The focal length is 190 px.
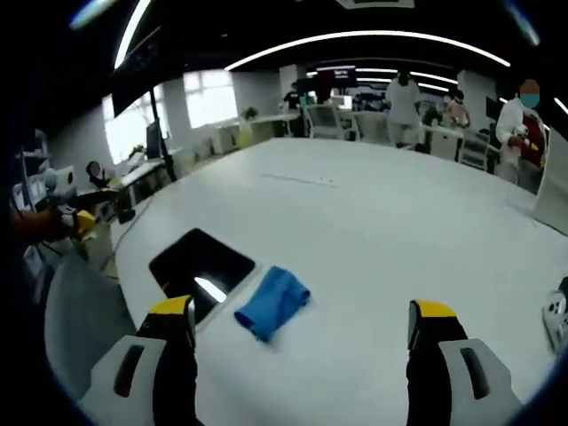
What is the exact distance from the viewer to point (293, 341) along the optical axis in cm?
19.7

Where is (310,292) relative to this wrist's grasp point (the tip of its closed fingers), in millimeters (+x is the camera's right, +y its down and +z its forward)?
(8, 45, 109)

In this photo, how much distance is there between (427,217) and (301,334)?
14.66 inches

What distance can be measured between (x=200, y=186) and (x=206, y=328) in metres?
0.59

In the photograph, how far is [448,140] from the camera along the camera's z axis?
176.6cm

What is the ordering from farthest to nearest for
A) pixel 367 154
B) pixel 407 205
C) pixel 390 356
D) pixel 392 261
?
pixel 367 154 → pixel 407 205 → pixel 392 261 → pixel 390 356

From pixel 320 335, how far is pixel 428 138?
3.09m

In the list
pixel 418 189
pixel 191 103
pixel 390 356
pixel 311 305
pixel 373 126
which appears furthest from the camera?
pixel 191 103

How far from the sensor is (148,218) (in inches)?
20.05

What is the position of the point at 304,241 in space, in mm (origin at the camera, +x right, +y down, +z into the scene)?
(18, 45, 351)

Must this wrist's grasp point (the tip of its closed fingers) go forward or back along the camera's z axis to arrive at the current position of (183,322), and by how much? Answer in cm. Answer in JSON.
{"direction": "back", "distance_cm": 5.8}

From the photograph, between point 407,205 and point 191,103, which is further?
point 191,103

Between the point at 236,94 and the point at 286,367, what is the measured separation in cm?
616.1

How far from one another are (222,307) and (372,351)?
0.707ft

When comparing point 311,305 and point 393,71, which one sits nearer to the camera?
point 311,305

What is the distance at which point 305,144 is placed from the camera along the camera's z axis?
1.04 m

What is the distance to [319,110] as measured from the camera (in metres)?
1.87

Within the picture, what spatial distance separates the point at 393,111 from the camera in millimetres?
1810

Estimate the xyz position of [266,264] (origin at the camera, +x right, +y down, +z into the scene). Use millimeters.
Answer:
(-49, 81, 310)

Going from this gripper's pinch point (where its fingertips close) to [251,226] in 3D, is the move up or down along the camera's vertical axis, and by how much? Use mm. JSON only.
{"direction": "up", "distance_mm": 35}

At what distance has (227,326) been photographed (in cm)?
21.7

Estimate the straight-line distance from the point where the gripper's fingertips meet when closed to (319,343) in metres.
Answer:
0.12

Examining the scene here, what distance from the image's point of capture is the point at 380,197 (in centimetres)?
45.8

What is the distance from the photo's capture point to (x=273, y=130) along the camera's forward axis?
4.17 metres

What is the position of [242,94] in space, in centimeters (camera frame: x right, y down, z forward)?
(-163.6, -382.9, 475.2)

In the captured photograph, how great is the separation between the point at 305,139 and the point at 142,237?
105.5cm

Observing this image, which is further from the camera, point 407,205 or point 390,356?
point 407,205
